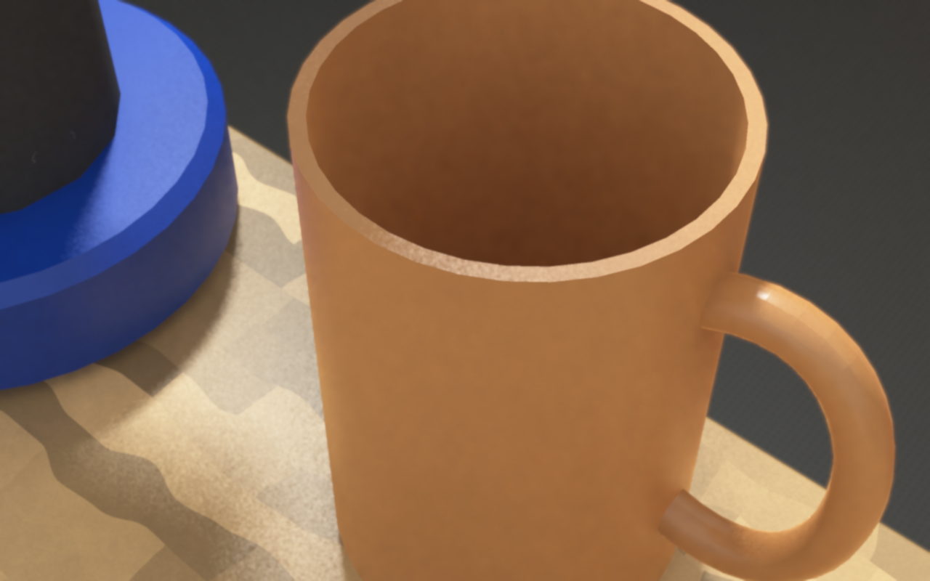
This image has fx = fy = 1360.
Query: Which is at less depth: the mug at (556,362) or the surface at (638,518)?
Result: For the mug at (556,362) versus the surface at (638,518), closer to the camera is the mug at (556,362).
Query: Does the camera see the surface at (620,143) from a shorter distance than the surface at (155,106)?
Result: yes
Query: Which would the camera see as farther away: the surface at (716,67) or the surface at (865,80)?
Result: Of the surface at (716,67) and the surface at (865,80), the more distant from the viewpoint is the surface at (865,80).
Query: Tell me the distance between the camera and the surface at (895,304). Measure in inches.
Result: The depth of the surface at (895,304) is 61.9in.
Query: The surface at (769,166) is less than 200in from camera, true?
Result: yes
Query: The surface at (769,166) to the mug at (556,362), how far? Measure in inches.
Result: The estimated distance from the mug at (556,362) to the surface at (769,166) is 61.9in.
